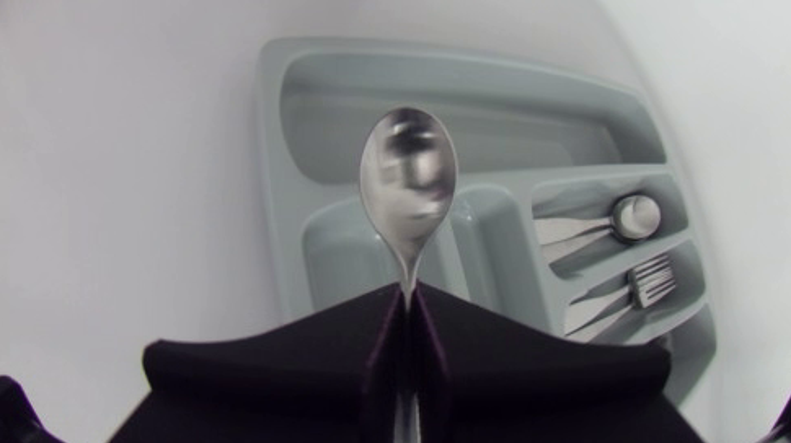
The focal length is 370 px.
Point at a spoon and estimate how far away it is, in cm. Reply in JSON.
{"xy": [406, 173], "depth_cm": 9.6}
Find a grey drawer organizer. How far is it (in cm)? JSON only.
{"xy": [555, 135], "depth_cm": 30.4}
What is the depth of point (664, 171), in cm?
28.4
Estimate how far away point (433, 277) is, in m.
0.16
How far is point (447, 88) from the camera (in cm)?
23.1
